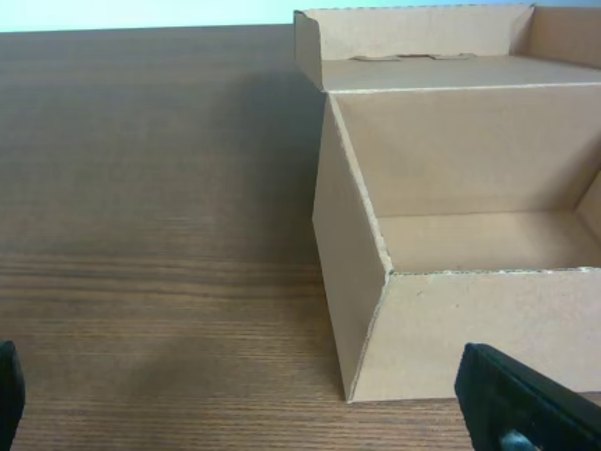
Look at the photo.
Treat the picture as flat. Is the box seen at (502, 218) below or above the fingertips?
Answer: above
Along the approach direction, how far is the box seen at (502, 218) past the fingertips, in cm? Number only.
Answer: 21.5
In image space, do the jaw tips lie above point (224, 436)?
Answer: yes
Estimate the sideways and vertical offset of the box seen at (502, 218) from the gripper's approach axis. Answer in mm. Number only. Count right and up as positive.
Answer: (184, -75)
